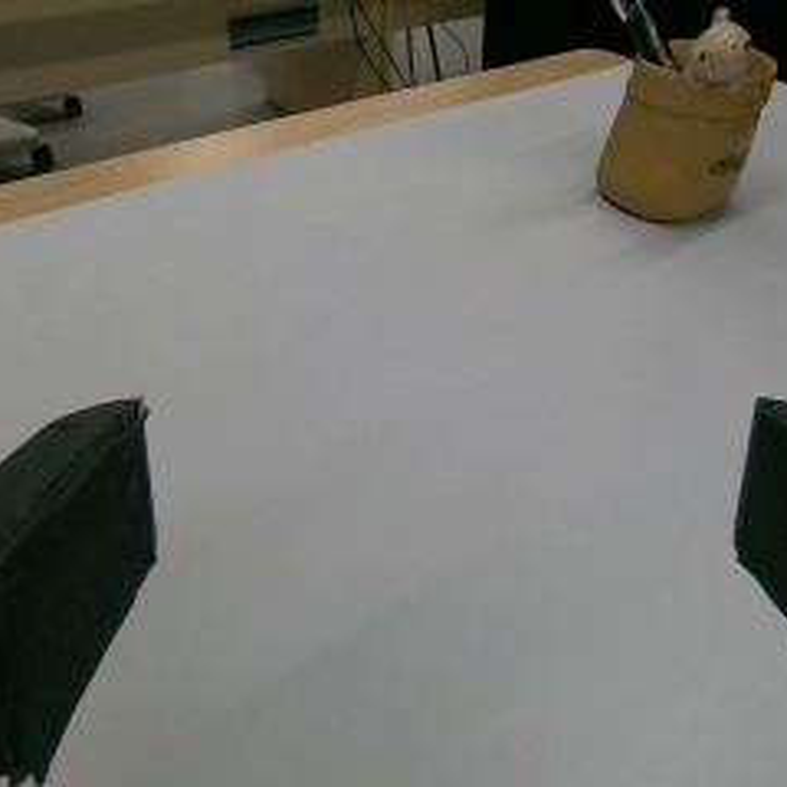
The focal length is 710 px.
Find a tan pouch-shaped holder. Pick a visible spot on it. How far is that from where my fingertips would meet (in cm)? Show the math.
Where the fingertips would meet: at (432, 440), depth: about 11.4 cm
Tan pouch-shaped holder: at (680, 136), depth: about 37.0 cm
Forward = object depth - fingertip depth = 37.0 - 11.4 = 25.6 cm
Right of the fingertips: about 15.2 cm
Down from the fingertips: about -14.2 cm
Distance = sqrt(forward^2 + right^2 + down^2) = sqrt(25.6^2 + 15.2^2 + (-14.2)^2) = 33.0 cm
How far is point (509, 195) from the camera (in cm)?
42.4
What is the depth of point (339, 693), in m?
0.20
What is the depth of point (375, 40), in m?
1.61
